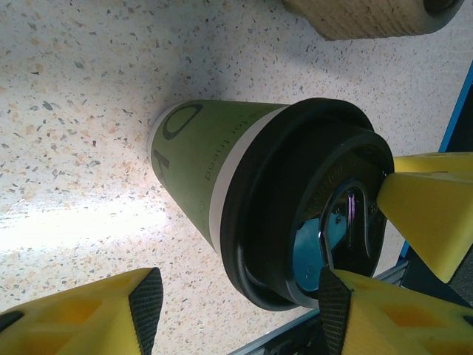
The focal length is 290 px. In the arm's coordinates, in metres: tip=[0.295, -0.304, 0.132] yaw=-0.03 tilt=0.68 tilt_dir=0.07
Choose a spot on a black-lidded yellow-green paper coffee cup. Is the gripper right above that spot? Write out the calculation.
Black-lidded yellow-green paper coffee cup: pixel (255, 171)
Spot straight below the gripper: (233, 276)
Gap right in the image: about 0.010 m
Gap up in the image: about 0.035 m
Image right, in the arm's axes = (cos(yaw), sin(yaw)) = (cos(-0.03), sin(-0.03)) = (1.000, -0.030)
Image up, in the arm's axes = (-sin(yaw), cos(yaw)) = (0.030, 1.000)
Move = gap right * image right + gap up * image up = 0.010 * (1.000, -0.030) + 0.035 * (0.030, 1.000) = (0.011, 0.035) m
New position = tip + move = (0.295, -0.304) + (0.011, 0.035) = (0.306, -0.269) m
Distance to move = sqrt(0.011^2 + 0.035^2) = 0.037 m
Lined up (within 0.02 m)? 0.037 >= 0.02, so no
